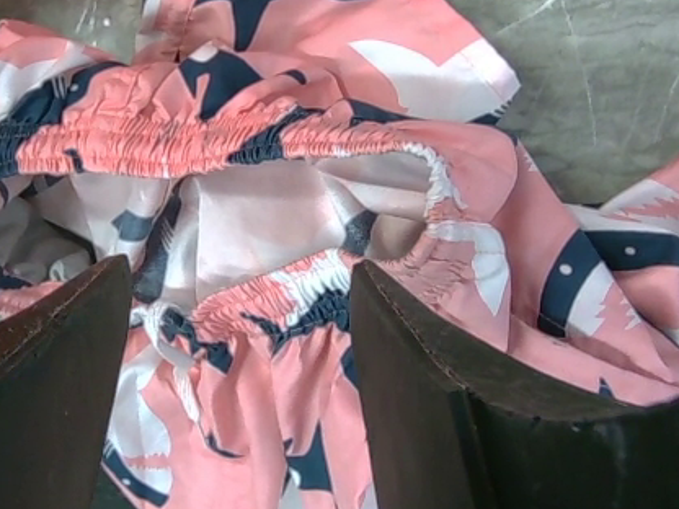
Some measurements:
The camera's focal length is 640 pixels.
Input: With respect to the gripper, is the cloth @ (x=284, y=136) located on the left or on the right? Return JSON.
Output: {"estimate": "right"}
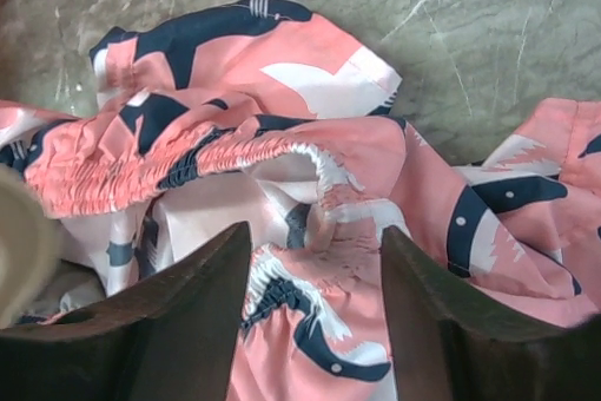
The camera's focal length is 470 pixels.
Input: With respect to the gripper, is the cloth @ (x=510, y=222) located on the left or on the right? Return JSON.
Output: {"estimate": "right"}
